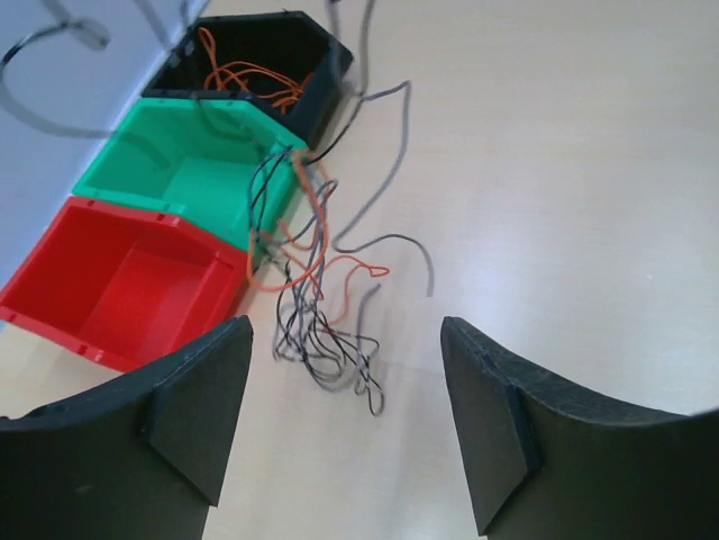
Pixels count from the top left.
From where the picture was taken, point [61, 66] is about 0.513 m away.
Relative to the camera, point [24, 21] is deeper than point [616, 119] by 0.117 m.
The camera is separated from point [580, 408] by 0.071 m.
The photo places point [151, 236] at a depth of 0.384 m.
